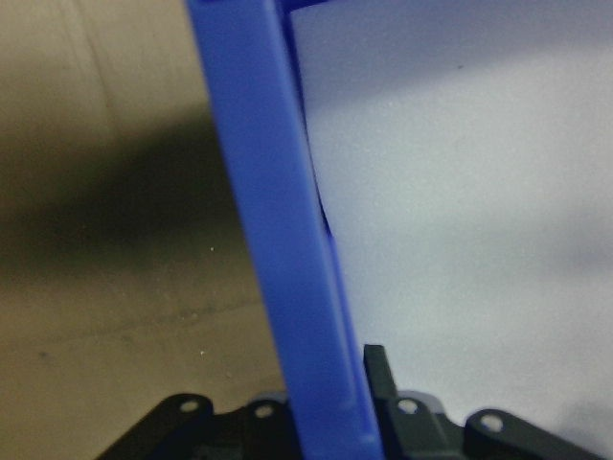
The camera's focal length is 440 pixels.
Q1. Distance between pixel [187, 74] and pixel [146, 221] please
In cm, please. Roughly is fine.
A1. 9 cm

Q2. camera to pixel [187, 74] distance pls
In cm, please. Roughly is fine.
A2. 25 cm

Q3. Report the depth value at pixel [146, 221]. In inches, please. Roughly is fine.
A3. 11 in

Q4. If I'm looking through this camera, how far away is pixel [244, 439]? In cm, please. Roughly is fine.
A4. 10 cm

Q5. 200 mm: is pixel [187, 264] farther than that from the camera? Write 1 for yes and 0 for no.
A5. 1

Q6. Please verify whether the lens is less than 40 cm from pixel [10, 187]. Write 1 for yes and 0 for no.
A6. 1

